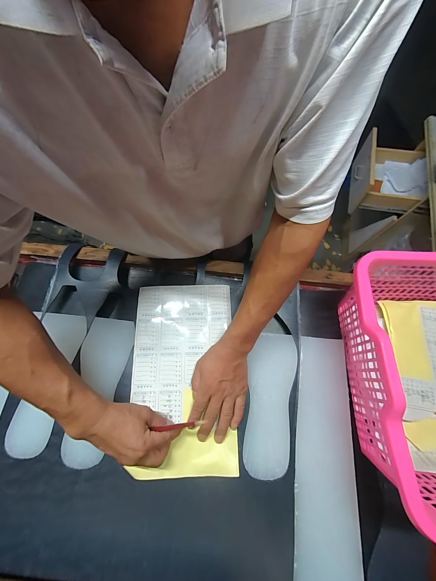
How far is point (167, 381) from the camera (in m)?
0.44
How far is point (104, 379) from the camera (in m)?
0.44
